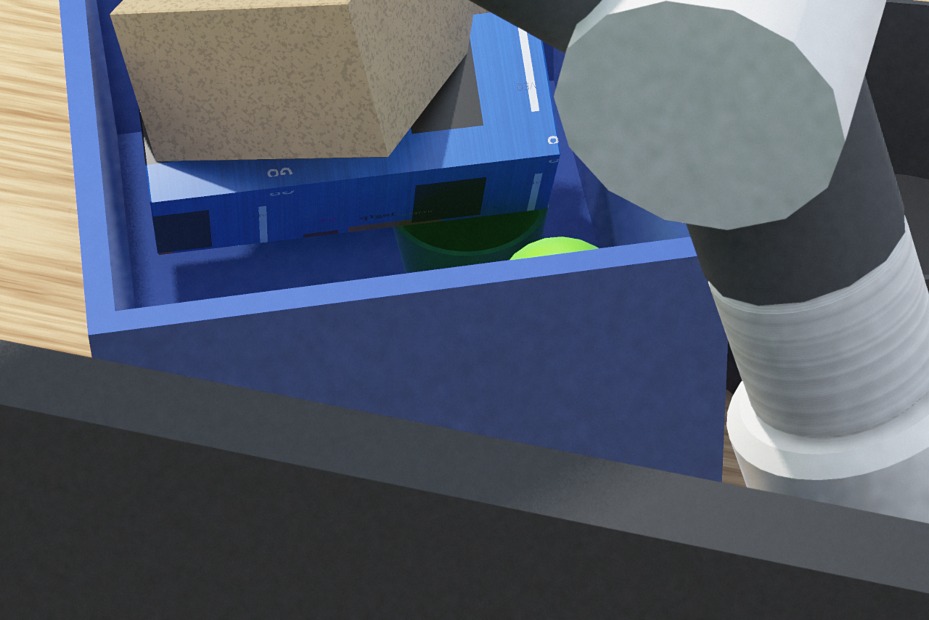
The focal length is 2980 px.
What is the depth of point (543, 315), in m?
1.211
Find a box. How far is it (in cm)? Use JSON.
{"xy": [287, 73], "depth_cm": 129.0}
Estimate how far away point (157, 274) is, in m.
1.516
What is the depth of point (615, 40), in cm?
71.5
